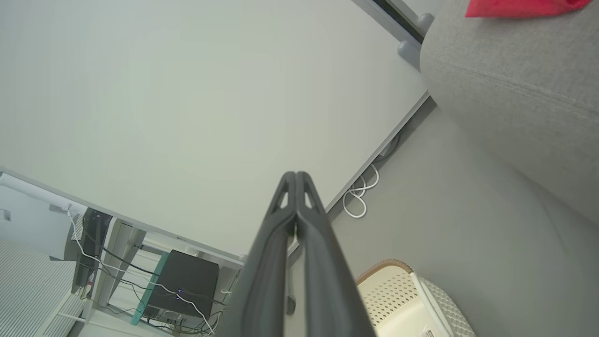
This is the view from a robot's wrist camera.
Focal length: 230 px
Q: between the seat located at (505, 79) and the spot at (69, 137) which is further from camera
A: the spot at (69, 137)
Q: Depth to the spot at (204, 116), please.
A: 25.9 in
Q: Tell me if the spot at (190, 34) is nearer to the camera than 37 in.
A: yes
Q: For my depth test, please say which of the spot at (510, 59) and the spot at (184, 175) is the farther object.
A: the spot at (184, 175)
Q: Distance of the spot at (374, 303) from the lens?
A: 20.2 in
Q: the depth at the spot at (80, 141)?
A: 26.1 in
